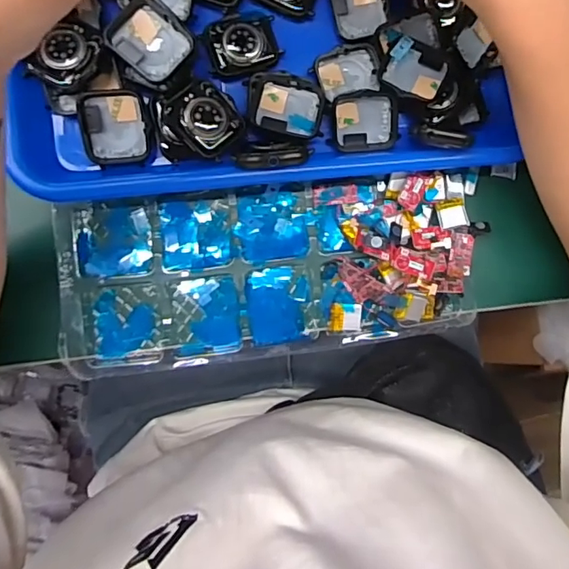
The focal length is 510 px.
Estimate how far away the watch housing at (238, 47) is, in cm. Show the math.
Endpoints: (208, 56), (275, 38)
Actual span ≈ 4.4 cm
Span in the image = sqrt((275 - 208)^2 + (56 - 38)^2) = 69 px
Distance from the camera = focal length * actual span / span in the image = 510 * 4.4 / 69 = 32.5 cm
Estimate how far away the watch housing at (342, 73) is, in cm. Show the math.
Endpoints: (316, 79), (379, 63)
Actual span ≈ 4.2 cm
Span in the image = sqrt((379 - 316)^2 + (79 - 63)^2) = 65 px
Distance from the camera = focal length * actual span / span in the image = 510 * 4.2 / 65 = 33.0 cm
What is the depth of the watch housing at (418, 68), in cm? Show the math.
Endpoints: (387, 53), (444, 78)
Actual span ≈ 4.0 cm
Span in the image = sqrt((444 - 387)^2 + (78 - 53)^2) = 62 px
Distance from the camera = focal length * actual span / span in the image = 510 * 4.0 / 62 = 32.9 cm
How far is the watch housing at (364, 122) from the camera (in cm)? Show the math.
Endpoints: (331, 121), (398, 121)
Actual span ≈ 4.3 cm
Span in the image = 398 - 331 = 67 px
Distance from the camera = focal length * actual span / span in the image = 510 * 4.3 / 67 = 32.7 cm
